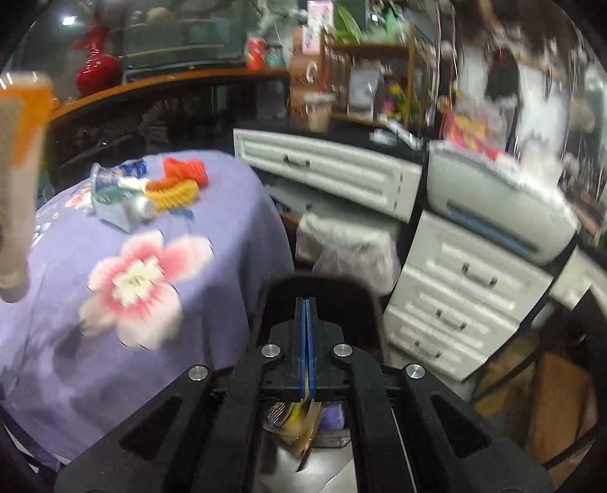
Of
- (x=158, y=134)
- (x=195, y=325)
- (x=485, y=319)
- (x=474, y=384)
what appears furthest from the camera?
(x=158, y=134)

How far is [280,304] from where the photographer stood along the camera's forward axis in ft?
1.528

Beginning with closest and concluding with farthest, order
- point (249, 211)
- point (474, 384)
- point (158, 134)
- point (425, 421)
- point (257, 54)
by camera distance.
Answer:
point (425, 421)
point (249, 211)
point (474, 384)
point (257, 54)
point (158, 134)

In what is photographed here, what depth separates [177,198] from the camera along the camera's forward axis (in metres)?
0.302

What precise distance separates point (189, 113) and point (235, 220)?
175.7cm

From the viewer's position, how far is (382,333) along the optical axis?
0.340 m

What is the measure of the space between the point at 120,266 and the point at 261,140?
0.746 meters

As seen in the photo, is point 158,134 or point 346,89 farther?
point 158,134

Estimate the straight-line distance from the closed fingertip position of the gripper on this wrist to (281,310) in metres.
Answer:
0.368

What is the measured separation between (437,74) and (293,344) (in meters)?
0.905

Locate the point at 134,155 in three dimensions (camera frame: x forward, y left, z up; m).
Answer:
(1.513, 1.469, 0.779)

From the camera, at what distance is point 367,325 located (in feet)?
1.321

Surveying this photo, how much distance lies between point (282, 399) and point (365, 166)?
0.615 m

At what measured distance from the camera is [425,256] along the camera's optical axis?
1.916 ft

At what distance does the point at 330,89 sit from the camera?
0.842m

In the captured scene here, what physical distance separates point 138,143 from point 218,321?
7.178 ft

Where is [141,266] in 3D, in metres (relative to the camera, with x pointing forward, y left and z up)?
(0.204, 0.172, -0.022)

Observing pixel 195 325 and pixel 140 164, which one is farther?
pixel 140 164

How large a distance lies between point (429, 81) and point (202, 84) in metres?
0.998

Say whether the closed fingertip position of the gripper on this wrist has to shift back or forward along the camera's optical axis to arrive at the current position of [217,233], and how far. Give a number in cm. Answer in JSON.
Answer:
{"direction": "forward", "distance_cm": 12.6}

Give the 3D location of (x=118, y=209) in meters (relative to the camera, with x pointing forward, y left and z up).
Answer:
(0.229, 0.240, 0.046)

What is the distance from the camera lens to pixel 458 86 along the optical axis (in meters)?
0.536

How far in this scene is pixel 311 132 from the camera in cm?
67.0

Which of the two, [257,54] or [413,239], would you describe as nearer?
[413,239]

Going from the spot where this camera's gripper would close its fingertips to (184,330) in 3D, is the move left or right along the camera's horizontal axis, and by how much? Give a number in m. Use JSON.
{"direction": "left", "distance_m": 0.100}

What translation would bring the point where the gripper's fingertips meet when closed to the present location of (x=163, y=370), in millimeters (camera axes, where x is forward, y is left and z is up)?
(11, 113, -63)

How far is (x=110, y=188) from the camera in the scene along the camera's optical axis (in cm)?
27.1
